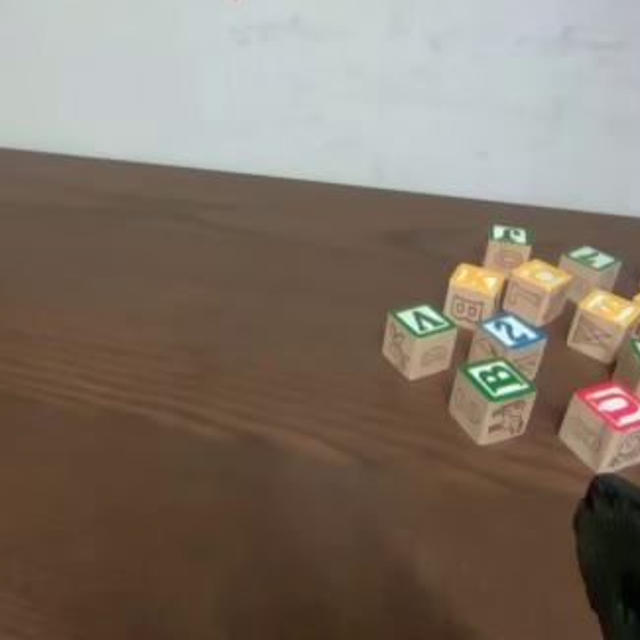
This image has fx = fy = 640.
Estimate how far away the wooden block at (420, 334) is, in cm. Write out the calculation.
Physical span ≈ 4.4 cm
Endpoints: (412, 379), (426, 305)
Span in pixels = √((426 - 412)² + (379 - 305)²) = 75 px
Distance = focal length · physical span / span in pixels = 640 · 4.4 / 75 = 37.5 cm
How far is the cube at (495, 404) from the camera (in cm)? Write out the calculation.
Physical span ≈ 4.6 cm
Endpoints: (460, 368), (522, 431)
Span in pixels = √((522 - 460)² + (431 - 368)²) = 88 px
Distance = focal length · physical span / span in pixels = 640 · 4.6 / 88 = 33.5 cm
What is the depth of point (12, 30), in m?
0.62
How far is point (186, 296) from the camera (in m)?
0.44
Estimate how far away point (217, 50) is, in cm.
58.6
